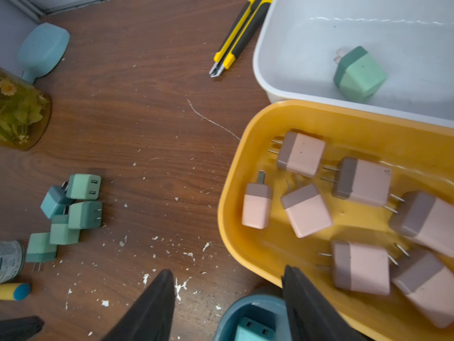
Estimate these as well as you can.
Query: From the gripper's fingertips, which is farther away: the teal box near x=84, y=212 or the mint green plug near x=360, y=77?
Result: The teal box.
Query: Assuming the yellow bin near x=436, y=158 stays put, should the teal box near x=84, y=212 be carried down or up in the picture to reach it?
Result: Up.
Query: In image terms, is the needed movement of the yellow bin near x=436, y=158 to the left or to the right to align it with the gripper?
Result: Left.
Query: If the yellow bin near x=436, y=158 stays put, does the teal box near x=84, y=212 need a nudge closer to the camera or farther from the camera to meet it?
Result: Closer.
